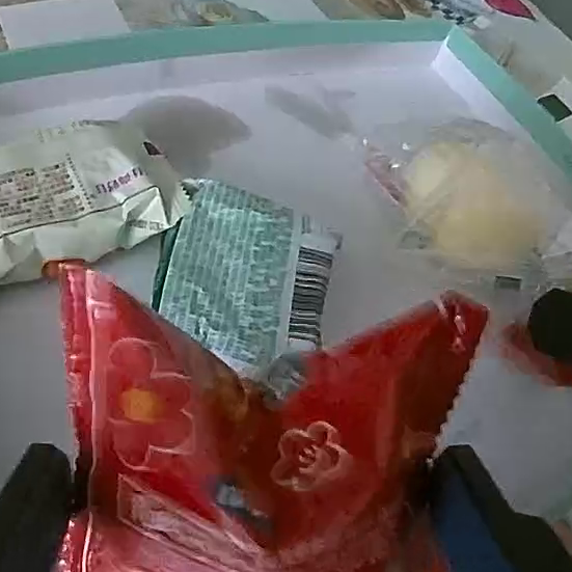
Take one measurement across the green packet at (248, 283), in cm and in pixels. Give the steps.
True size ≈ 5.0 cm
Opposite edges: (161, 251), (322, 311)
Size in the image = √((322 - 161)² + (311 - 251)²) = 172 px
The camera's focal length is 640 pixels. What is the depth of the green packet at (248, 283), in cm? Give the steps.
Depth = focal length · true size / size in the image = 640 · 5.0 / 172 = 18.6 cm
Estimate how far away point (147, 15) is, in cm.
29.7
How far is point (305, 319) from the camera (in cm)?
18.2
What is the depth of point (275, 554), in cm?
9.0
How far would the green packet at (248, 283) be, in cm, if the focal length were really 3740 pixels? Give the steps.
Depth = focal length · true size / size in the image = 3740 · 5.0 / 172 = 108.7 cm
